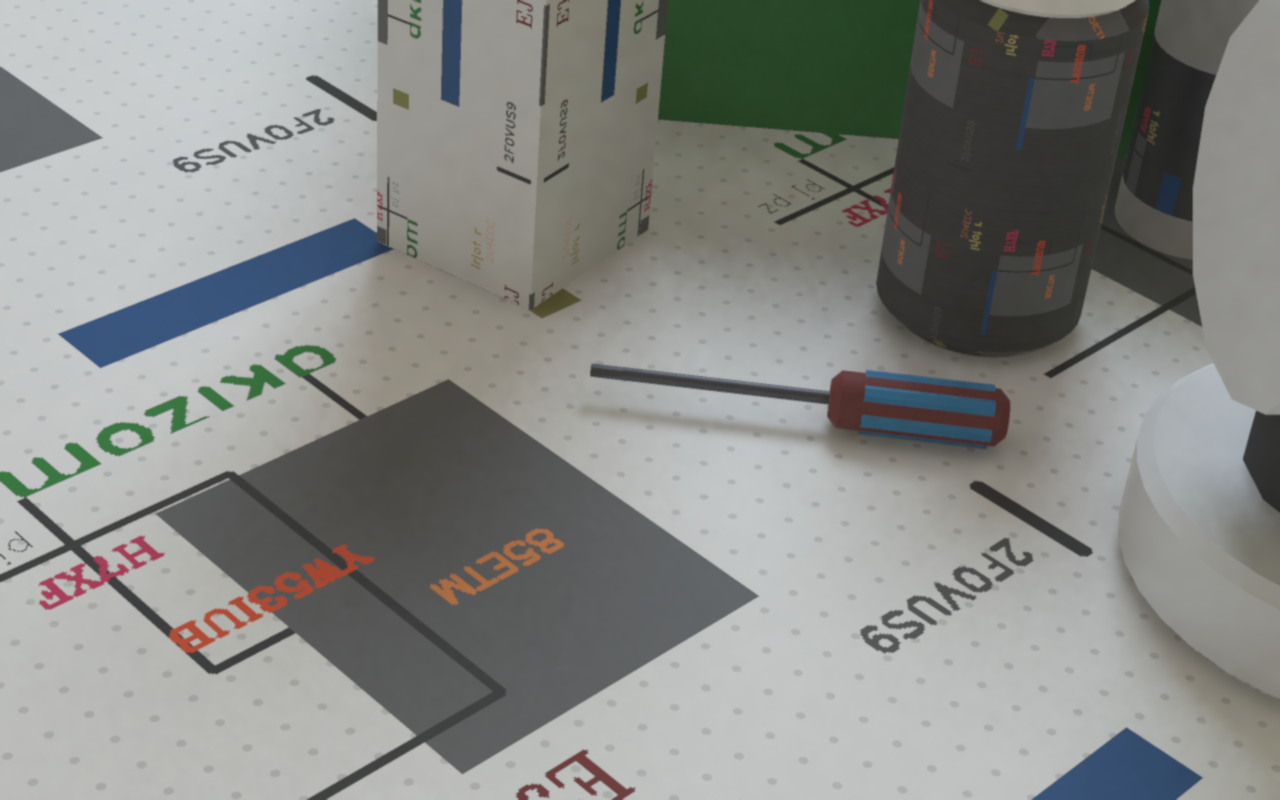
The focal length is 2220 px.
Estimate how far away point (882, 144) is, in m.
0.831
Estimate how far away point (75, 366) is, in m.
0.677
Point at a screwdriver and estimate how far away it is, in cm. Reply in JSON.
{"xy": [871, 402], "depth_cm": 66.6}
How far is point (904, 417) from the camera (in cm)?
66.6
